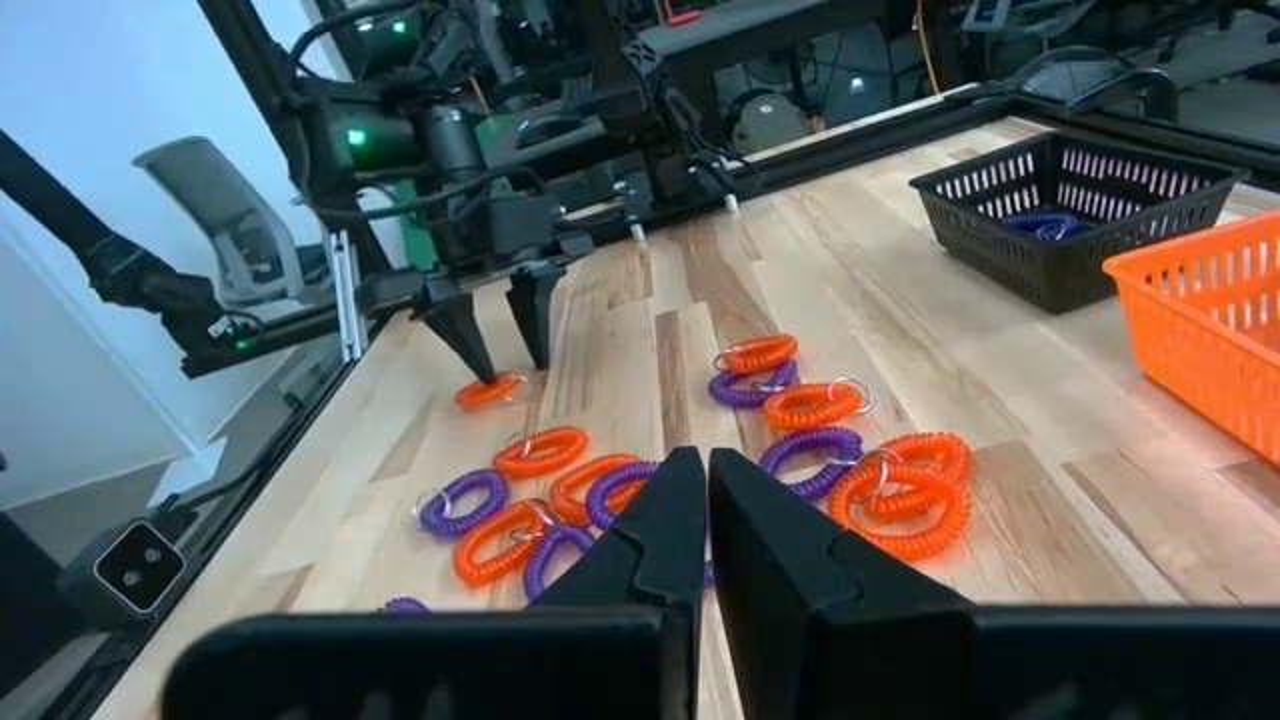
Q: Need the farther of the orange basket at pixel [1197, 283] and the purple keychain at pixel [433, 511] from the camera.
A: purple keychain
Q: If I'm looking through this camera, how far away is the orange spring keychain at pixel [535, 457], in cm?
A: 40.9
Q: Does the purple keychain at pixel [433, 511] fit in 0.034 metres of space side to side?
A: Nope.
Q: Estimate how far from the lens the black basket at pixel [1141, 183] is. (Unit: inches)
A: 15.3
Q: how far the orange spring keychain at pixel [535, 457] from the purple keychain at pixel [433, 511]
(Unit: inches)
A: 2.7
